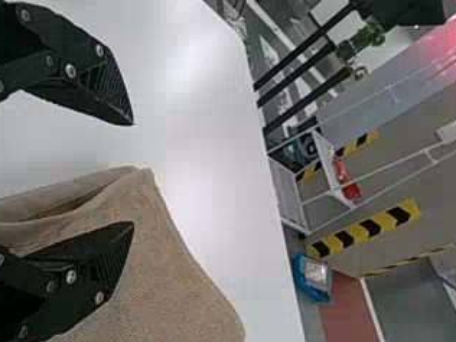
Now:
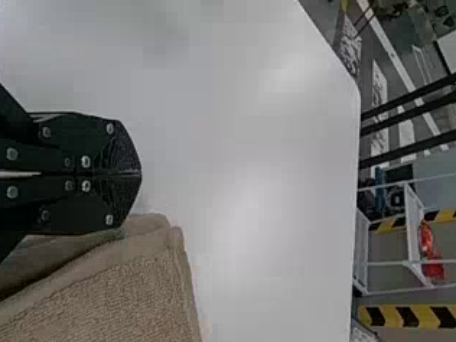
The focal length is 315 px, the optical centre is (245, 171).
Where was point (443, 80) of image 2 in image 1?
[315, 33]
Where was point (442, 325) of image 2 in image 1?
[370, 234]
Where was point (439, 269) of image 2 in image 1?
[355, 188]
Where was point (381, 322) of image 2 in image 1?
[327, 251]
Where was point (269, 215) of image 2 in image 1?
[189, 119]
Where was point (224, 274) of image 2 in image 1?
[166, 152]
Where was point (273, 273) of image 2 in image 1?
[204, 154]
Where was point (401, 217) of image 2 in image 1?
[318, 160]
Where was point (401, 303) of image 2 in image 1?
[337, 229]
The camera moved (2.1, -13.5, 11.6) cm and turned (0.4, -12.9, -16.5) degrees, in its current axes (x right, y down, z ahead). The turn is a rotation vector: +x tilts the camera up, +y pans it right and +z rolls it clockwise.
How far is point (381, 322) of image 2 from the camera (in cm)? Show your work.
Same point in image 1: (327, 251)
Lens distortion: small
Corrected for the turn = (327, 251) rotated by (-0.4, 12.9, 16.5) degrees = (378, 292)
Shift in y = 292 - 322 = -30 px
Pixels from centre = 292 - 171 = 121 px
Depth = (focal length * move down - pixels from centre * move ahead) / shift = (315 * (-13.5) - 121 * 11.6) / (-30) = (-4252.5 - 1403.6) / (-30) = -5656.1 / (-30) = 188.5 cm
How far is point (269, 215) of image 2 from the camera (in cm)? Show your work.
Same point in image 1: (189, 119)
Lens distortion: small
Corrected for the turn = (189, 119) rotated by (-0.4, 12.9, 16.5) degrees = (276, 118)
Shift in y = 118 - 215 = -97 px
Pixels from centre = 118 - 171 = -53 px
Depth = (focal length * move down - pixels from centre * move ahead) / shift = (315 * (-13.5) - (-53) * 11.6) / (-97) = (-4252.5 - (-614.8)) / (-97) = -3637.7 / (-97) = 37.5 cm
